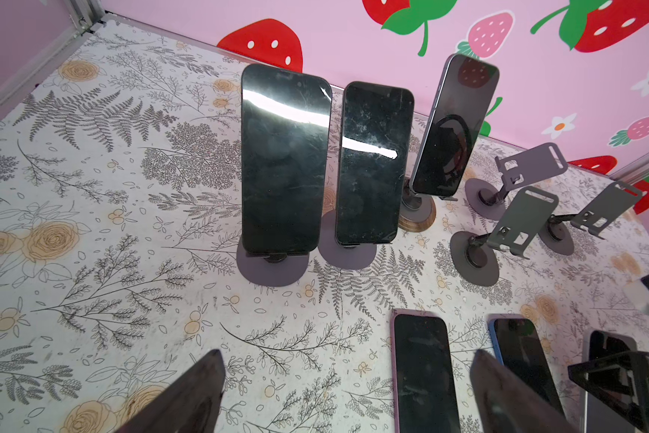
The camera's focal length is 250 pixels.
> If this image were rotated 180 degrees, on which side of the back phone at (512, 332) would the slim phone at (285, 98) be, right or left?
right
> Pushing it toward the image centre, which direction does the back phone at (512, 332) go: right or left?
left
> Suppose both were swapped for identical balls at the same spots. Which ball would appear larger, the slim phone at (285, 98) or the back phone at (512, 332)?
the slim phone
